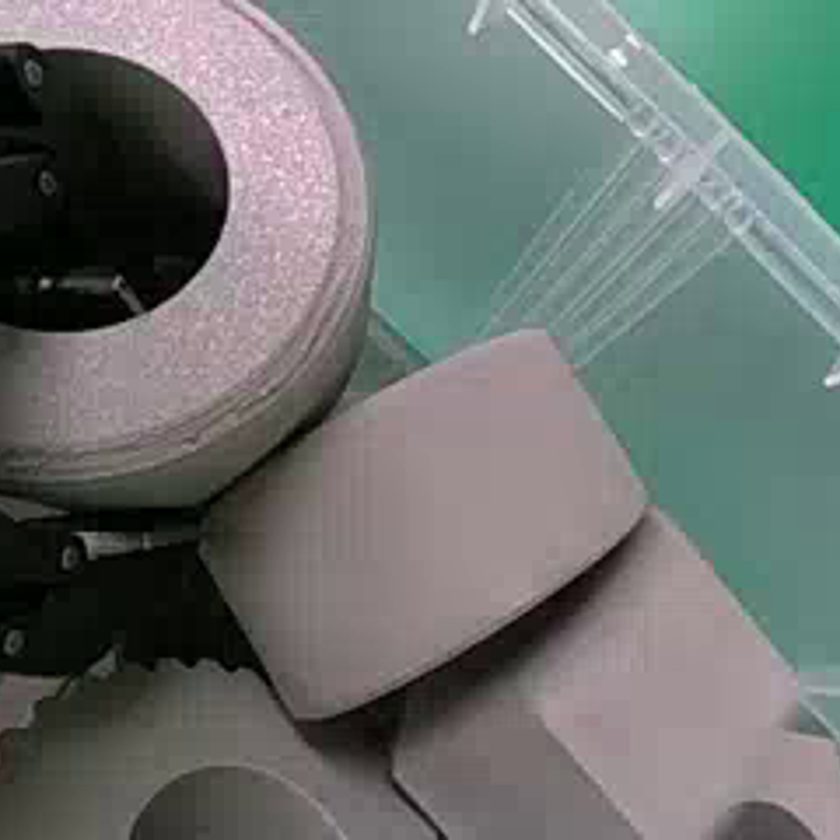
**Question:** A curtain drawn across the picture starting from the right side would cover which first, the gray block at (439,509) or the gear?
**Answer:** the gray block

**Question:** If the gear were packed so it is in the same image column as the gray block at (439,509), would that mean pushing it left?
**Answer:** no

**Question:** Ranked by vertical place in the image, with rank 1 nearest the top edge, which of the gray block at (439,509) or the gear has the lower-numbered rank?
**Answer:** the gray block

